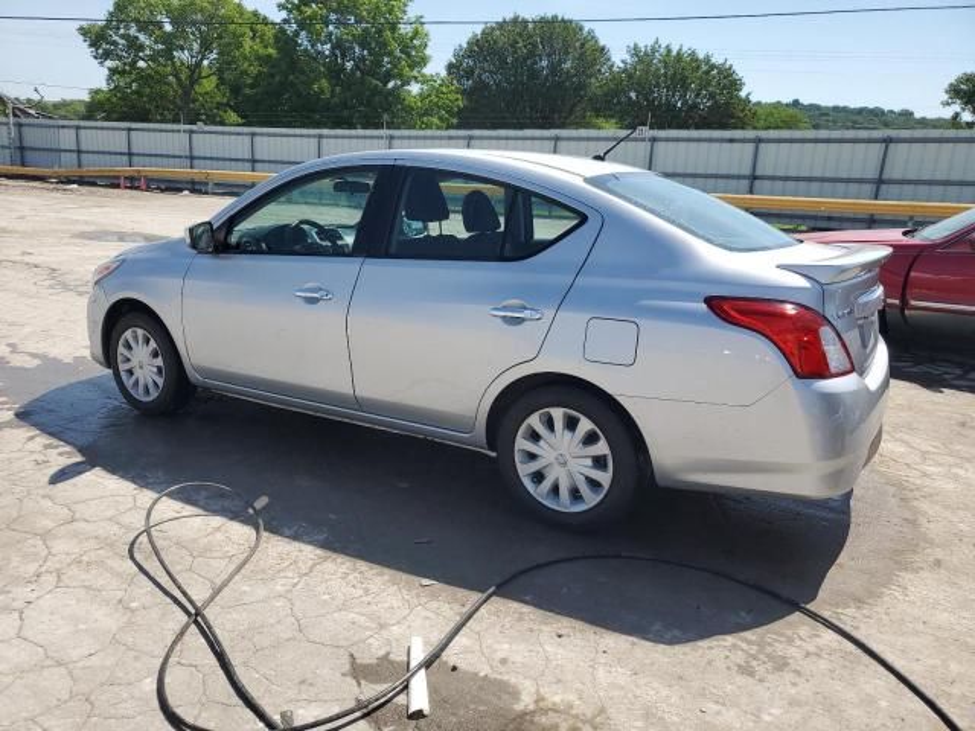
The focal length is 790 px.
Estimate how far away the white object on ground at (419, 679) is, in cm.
258.3
